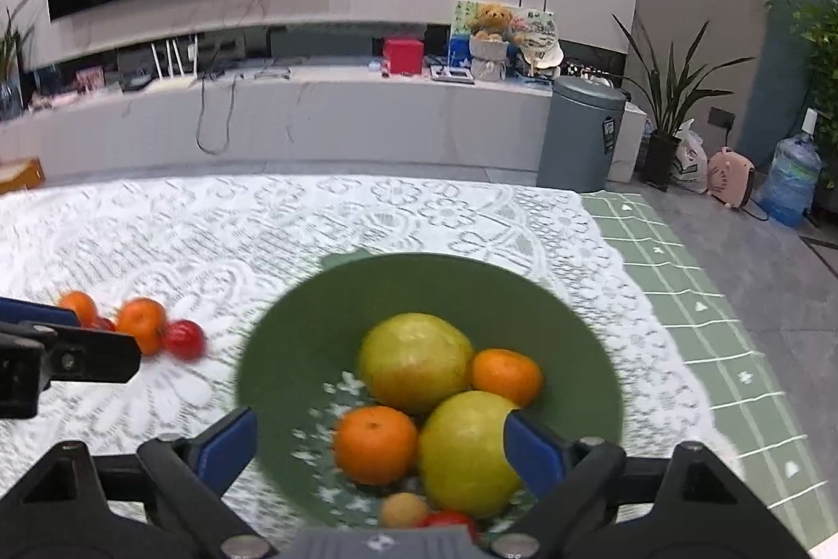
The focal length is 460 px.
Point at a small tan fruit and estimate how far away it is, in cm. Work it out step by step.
Pixel: (404, 511)
Edge pixels: (380, 510), (430, 510)
Apparent span = 430 - 380 = 50 px
Real span: about 2.5 cm
Depth = focal length * real span / apparent span = 460 * 2.5 / 50 = 23.0 cm
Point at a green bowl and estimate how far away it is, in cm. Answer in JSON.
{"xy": [301, 348], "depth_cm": 27.3}
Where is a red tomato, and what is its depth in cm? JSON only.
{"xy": [182, 337], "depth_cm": 31.3}
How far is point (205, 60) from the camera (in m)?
1.516
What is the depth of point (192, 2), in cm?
138.6
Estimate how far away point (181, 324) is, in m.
0.318
